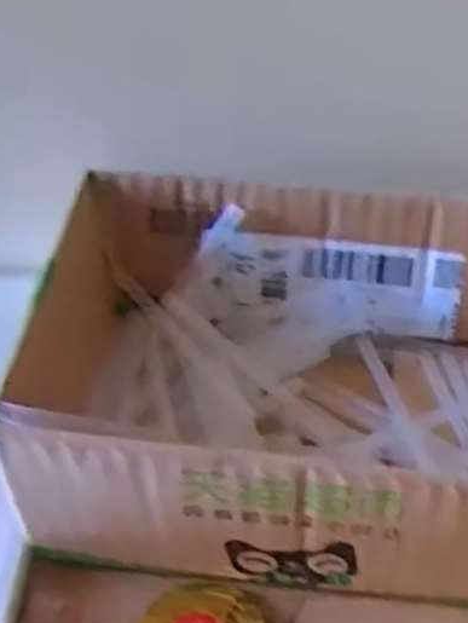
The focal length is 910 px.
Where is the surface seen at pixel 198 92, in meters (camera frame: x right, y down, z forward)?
(-0.019, -0.125, 0.546)

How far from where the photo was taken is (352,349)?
35.7 cm

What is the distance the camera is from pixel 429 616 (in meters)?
0.293

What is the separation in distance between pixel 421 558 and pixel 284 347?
0.106 meters

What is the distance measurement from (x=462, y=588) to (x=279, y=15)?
41.4cm

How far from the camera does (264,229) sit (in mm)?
347

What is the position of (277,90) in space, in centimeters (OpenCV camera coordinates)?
(2.9, -13.8, 59.0)

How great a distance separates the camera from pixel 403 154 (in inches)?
25.42

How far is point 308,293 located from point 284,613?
12.6 cm

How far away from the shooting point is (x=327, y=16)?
0.607m

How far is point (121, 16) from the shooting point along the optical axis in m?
0.496

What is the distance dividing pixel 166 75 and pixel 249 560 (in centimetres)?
32.0

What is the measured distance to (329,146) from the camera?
61.7 centimetres

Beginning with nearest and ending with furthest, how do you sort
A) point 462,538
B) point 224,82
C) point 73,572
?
point 462,538
point 73,572
point 224,82

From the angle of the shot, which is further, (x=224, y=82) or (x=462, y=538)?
(x=224, y=82)

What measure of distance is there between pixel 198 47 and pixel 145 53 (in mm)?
43

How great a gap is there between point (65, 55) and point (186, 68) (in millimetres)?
86

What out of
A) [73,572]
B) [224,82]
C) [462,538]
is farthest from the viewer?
[224,82]

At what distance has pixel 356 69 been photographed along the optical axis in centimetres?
62.5

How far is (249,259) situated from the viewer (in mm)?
353

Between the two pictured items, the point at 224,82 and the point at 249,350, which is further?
the point at 224,82

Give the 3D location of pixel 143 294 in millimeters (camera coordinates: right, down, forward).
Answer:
(-34, -6, 353)
